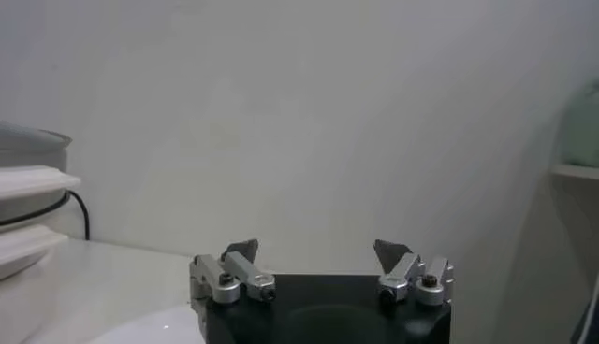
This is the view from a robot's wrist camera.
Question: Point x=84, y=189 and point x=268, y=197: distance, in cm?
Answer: About 36 cm

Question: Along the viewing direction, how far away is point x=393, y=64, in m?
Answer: About 0.54 m

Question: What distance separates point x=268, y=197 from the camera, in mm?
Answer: About 582 mm

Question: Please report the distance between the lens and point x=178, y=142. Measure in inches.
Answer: About 23 in

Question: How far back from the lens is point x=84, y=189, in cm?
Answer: About 60 cm

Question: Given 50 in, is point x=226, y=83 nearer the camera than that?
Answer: Yes

